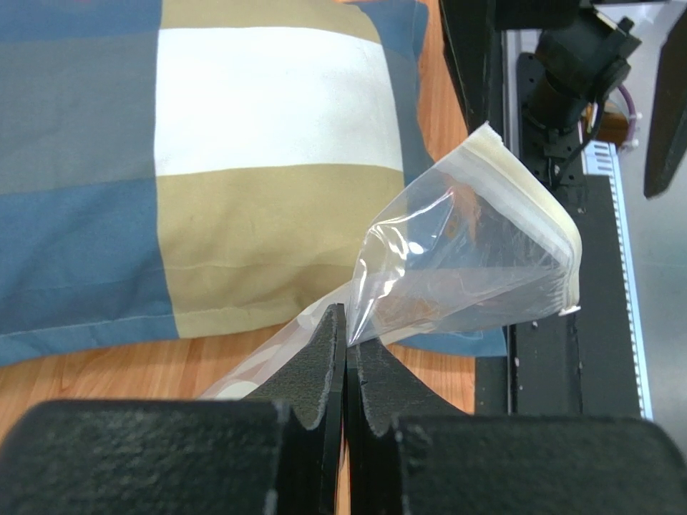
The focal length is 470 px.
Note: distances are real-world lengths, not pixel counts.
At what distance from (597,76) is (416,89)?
0.18 m

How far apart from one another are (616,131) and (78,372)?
25.38 inches

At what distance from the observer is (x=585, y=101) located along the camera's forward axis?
513 millimetres

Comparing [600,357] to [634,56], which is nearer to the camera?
[600,357]

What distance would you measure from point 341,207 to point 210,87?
0.14 metres

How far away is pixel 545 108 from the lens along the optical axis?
0.53 m

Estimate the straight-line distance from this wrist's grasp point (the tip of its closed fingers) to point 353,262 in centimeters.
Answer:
22.2

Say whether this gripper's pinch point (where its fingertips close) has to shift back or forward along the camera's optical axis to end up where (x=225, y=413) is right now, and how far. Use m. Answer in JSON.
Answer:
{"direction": "back", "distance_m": 0.115}

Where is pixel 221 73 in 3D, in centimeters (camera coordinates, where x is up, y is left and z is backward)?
(14.7, 9.7, -37.1)

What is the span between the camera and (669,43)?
0.19m

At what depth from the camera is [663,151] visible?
18.9 centimetres

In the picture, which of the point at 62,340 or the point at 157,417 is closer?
the point at 157,417

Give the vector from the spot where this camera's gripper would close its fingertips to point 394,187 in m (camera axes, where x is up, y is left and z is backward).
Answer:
(0.078, -0.041, -0.229)

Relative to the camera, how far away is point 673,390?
0.44 m

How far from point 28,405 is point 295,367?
0.43 meters

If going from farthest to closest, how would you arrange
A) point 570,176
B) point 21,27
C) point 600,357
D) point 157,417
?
point 570,176, point 600,357, point 21,27, point 157,417

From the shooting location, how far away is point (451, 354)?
436 mm

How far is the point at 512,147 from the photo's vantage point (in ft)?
1.78

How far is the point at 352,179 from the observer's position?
0.36 m

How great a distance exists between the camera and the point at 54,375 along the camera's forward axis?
42.3 cm

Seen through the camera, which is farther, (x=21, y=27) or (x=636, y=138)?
(x=636, y=138)

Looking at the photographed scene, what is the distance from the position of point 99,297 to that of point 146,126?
0.447 feet

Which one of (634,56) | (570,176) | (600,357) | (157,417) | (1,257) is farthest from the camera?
(634,56)

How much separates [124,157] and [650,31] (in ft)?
2.28

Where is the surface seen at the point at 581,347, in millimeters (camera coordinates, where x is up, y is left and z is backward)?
(-88, -233, -449)

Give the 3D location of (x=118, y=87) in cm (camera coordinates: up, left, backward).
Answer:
(13.0, 17.2, -35.6)

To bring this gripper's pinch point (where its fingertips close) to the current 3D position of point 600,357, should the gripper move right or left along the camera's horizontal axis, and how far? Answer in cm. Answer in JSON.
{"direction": "right", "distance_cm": 25.0}
